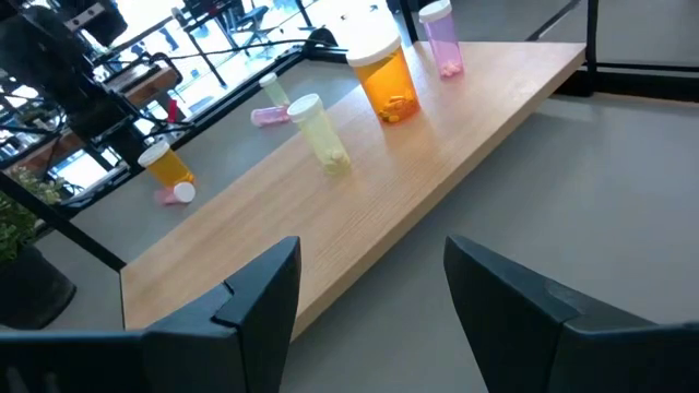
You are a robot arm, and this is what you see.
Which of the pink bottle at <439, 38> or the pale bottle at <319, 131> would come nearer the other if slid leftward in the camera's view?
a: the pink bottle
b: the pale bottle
a

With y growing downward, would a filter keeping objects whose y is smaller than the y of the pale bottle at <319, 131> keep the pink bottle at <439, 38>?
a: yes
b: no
a

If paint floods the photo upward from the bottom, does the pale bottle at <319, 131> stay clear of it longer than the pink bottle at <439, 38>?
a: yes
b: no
b

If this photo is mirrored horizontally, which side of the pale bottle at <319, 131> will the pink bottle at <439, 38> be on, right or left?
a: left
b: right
a

